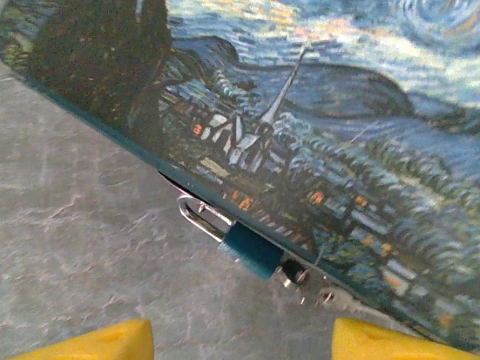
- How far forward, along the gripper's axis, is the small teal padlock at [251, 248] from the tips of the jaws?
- I'd say 4.7 cm.
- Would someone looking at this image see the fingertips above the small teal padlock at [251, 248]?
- No.
